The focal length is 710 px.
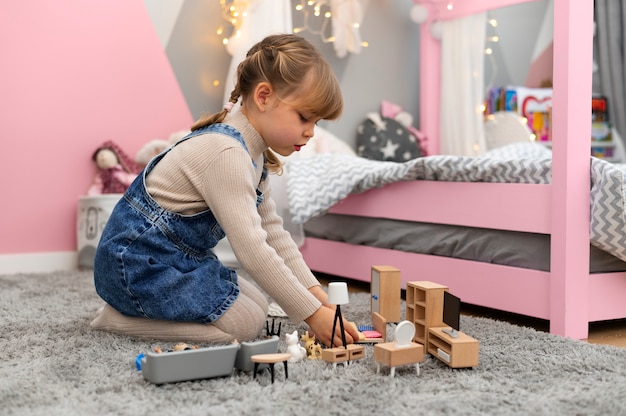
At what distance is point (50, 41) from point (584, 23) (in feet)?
5.62

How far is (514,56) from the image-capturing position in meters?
3.23

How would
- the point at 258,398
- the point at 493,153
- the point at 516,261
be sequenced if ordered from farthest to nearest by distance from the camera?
the point at 493,153 → the point at 516,261 → the point at 258,398

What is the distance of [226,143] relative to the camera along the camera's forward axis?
4.15 feet

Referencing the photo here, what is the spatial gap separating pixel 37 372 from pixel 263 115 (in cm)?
59

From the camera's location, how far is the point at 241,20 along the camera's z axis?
2.54 meters

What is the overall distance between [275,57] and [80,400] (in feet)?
2.20

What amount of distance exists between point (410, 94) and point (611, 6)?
1.01 m

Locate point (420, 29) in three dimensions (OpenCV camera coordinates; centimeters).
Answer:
(44, -74, 291)

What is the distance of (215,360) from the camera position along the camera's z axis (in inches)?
40.8

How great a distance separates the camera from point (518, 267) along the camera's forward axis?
1.57 meters

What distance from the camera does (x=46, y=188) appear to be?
2.40m

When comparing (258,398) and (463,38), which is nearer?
(258,398)

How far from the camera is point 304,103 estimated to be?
1273 mm

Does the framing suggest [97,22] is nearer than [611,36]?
Yes

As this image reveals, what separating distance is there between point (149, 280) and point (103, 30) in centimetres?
146

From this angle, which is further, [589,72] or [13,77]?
[13,77]

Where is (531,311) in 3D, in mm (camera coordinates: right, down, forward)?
(471, 223, 1523)

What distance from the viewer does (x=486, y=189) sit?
5.39 ft

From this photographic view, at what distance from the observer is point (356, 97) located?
114 inches

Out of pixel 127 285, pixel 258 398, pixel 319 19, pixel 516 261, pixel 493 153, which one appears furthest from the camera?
pixel 319 19

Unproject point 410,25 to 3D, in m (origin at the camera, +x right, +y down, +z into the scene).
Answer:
(0.42, -0.78, 3.01)

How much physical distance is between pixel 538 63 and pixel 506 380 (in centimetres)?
251
